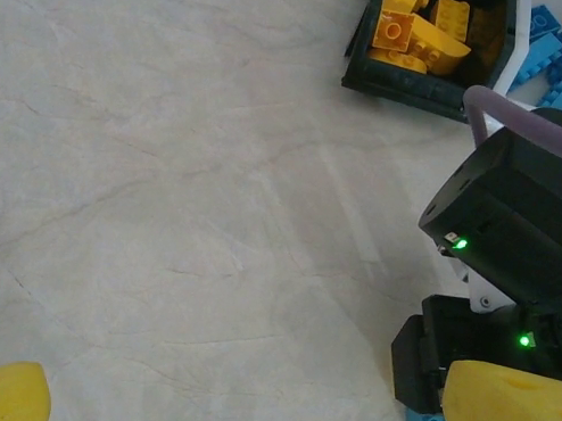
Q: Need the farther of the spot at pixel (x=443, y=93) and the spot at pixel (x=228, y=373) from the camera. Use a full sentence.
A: Between the spot at pixel (x=228, y=373) and the spot at pixel (x=443, y=93), the one that lies farther from the camera is the spot at pixel (x=443, y=93).
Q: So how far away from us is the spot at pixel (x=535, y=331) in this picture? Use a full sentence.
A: The spot at pixel (x=535, y=331) has a depth from the camera of 217 millimetres.
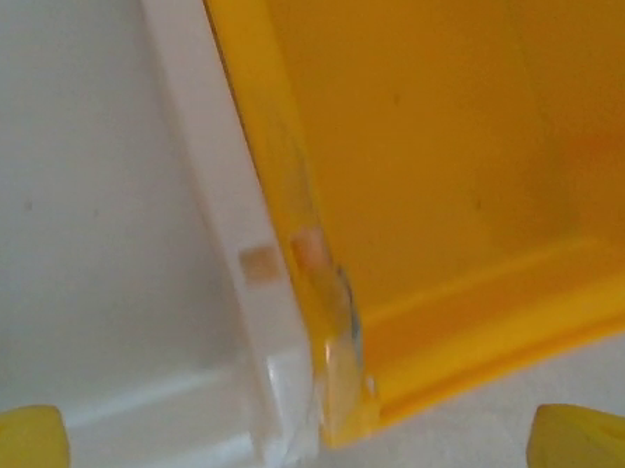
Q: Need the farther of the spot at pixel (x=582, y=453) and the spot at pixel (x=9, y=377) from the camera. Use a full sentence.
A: Between the spot at pixel (x=9, y=377) and the spot at pixel (x=582, y=453), the one that lies farther from the camera is the spot at pixel (x=9, y=377).
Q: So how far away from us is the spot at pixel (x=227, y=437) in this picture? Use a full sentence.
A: The spot at pixel (x=227, y=437) has a depth from the camera of 135 millimetres.
